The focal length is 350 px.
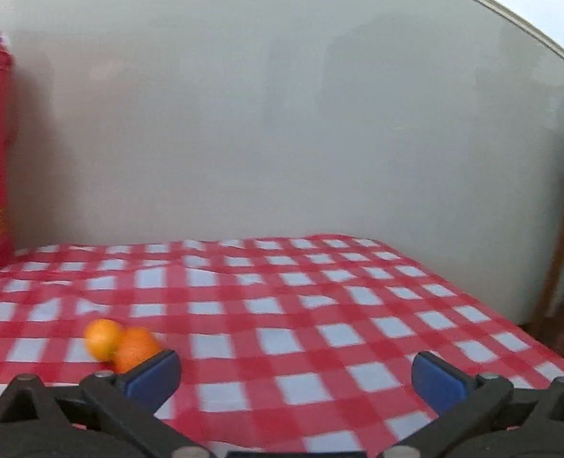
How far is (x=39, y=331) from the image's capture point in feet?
0.821

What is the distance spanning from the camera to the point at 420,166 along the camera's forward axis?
0.609m

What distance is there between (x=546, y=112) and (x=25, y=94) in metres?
1.062

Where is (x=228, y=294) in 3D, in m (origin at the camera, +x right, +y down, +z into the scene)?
(-0.054, 0.066, 0.357)

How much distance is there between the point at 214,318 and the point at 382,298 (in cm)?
18.1

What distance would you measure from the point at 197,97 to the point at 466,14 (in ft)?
1.802

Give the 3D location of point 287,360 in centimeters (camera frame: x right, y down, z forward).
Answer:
(0.4, 9.9, 25.8)

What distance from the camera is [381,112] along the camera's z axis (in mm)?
564

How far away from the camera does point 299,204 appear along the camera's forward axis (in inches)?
22.24

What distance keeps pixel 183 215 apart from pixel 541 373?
1.610 feet

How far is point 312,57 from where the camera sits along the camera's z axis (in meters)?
0.511

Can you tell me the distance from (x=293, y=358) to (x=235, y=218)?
314 mm

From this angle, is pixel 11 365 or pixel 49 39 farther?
pixel 49 39

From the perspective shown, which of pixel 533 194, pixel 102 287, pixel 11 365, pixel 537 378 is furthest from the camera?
pixel 533 194

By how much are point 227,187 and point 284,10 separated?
0.293 metres

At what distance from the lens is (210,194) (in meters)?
0.522

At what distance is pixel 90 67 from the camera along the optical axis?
423 mm

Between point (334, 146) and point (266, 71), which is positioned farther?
point (334, 146)

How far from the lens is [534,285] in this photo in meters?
0.809

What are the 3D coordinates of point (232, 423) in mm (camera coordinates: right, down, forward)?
(-31, 114, 188)

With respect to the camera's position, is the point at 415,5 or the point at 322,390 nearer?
the point at 322,390

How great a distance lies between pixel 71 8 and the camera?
0.386 meters

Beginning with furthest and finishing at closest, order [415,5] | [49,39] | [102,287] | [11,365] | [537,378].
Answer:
[415,5]
[49,39]
[102,287]
[537,378]
[11,365]
